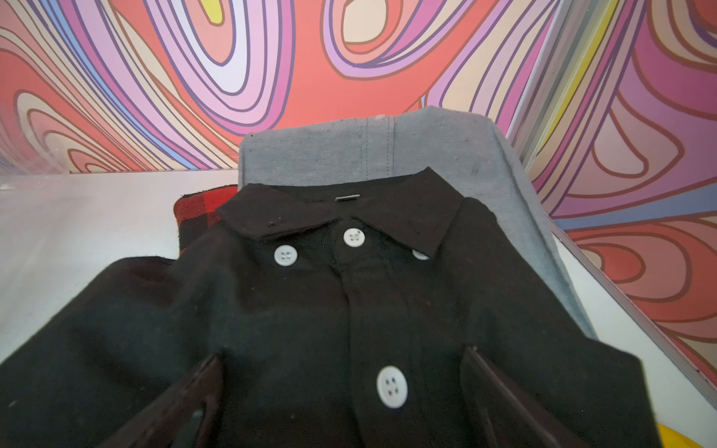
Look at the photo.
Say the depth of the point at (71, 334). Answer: About 9 centimeters.
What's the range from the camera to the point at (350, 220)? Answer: About 15 centimeters.
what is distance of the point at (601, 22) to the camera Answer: About 30 centimeters.
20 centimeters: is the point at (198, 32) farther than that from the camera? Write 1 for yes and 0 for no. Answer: 1
